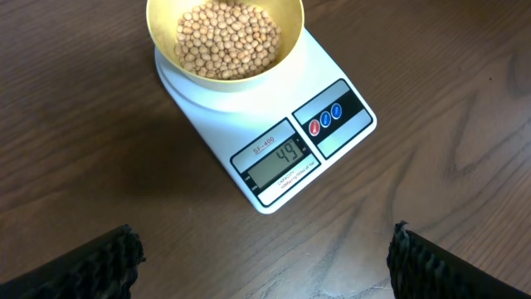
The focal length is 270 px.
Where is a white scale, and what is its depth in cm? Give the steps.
Position in the image: (279, 129)
Edges: (203, 139), (323, 49)
Span in pixels = √((323 − 203)² + (139 − 49)²) = 150 px
Physical span ≈ 15.0 cm
Distance from the camera = focal length × physical span ÷ span in pixels = 270 × 15.0 ÷ 150 = 27.0 cm
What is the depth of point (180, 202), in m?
0.247
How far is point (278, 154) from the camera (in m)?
0.246
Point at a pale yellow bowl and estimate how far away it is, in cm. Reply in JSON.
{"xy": [163, 21], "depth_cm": 20.9}
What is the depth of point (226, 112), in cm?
24.1
